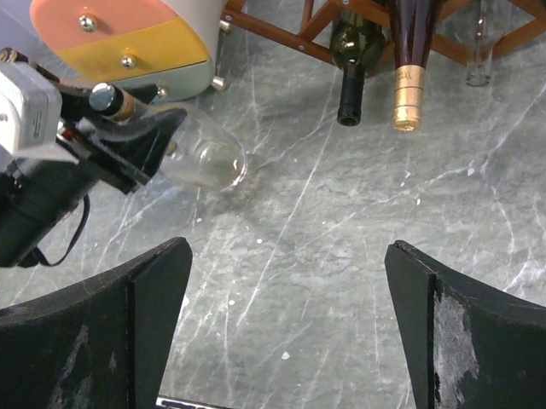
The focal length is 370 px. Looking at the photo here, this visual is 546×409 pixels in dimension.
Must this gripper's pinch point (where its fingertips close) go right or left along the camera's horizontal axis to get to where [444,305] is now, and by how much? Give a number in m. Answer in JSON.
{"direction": "right", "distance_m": 0.035}

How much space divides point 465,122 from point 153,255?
0.474 meters

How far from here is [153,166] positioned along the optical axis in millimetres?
367

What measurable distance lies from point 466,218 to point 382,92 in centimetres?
21.9

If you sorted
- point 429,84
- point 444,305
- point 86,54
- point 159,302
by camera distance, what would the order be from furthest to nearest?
point 86,54, point 429,84, point 159,302, point 444,305

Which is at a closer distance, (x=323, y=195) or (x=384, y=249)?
(x=384, y=249)

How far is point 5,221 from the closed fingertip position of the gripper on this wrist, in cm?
26.7

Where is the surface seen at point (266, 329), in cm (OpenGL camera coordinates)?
(-0.8, -16.7, -49.8)

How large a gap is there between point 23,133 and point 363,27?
15.24 inches

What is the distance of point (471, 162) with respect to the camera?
0.456 metres

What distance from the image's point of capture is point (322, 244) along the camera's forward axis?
501 mm

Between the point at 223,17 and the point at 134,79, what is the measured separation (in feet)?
0.674

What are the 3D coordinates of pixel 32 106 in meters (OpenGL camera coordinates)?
(-0.144, 0.059, -0.232)

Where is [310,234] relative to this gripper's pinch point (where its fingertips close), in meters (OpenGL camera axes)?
(0.046, -0.024, -0.363)

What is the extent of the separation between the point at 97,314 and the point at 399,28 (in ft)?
1.323

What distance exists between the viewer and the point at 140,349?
0.355ft

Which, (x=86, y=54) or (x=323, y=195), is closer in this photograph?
(x=323, y=195)

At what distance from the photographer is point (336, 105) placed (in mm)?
556

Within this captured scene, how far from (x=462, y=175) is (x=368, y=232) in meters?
0.141

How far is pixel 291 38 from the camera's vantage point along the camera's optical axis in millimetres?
495

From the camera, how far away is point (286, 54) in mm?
621

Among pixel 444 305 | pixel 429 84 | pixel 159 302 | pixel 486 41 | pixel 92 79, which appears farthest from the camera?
pixel 92 79

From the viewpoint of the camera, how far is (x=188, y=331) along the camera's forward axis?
0.541 metres

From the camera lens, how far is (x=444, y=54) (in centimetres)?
46.4

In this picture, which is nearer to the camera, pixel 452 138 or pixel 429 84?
pixel 452 138

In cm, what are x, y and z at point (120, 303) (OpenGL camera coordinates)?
(-3.9, -2.5, -9.7)

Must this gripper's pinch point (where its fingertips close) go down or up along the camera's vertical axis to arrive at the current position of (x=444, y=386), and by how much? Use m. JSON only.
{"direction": "down", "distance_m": 0.026}
